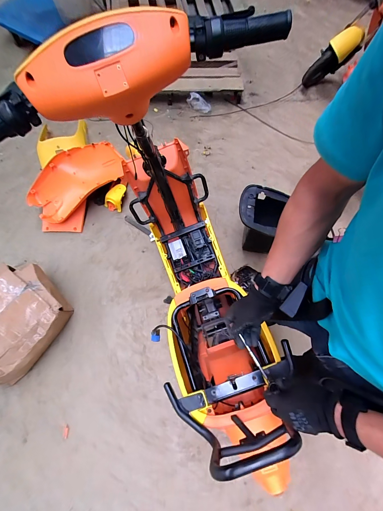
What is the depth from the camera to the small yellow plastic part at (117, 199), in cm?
144.0
